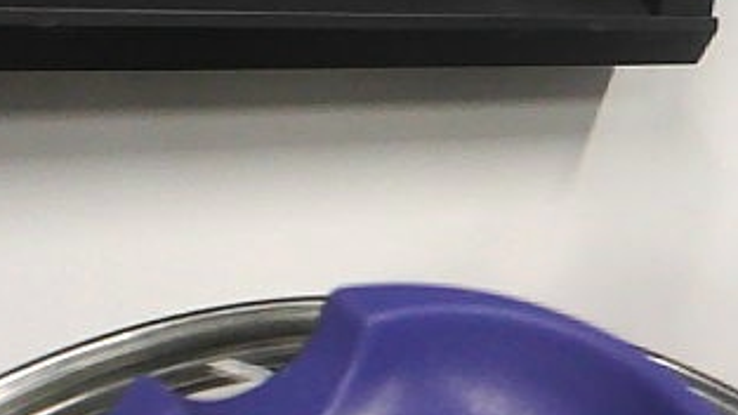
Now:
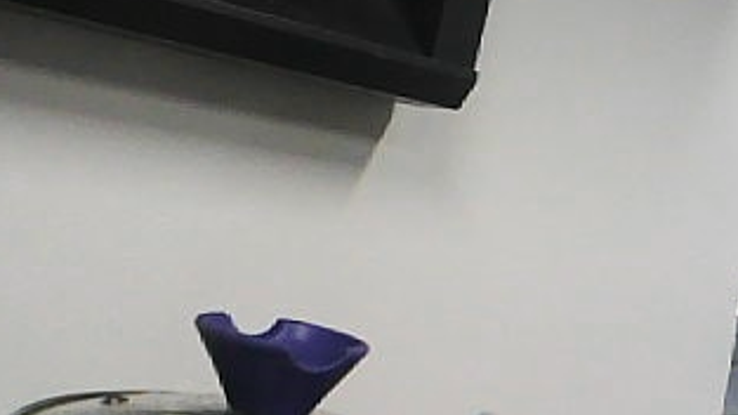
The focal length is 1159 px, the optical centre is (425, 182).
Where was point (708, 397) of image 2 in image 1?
out of view
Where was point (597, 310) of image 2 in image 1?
out of view
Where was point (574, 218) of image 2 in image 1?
out of view
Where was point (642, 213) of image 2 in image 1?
out of view
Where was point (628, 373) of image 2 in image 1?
out of view
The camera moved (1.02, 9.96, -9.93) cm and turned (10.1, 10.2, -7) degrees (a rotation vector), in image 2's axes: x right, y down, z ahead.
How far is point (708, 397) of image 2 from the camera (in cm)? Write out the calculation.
In image 1: out of view, so can't triangulate
Estimated depth ≈ 96.5 cm
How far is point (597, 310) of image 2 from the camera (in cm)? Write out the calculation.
In image 1: out of view, so can't triangulate
Estimated depth ≈ 87.4 cm
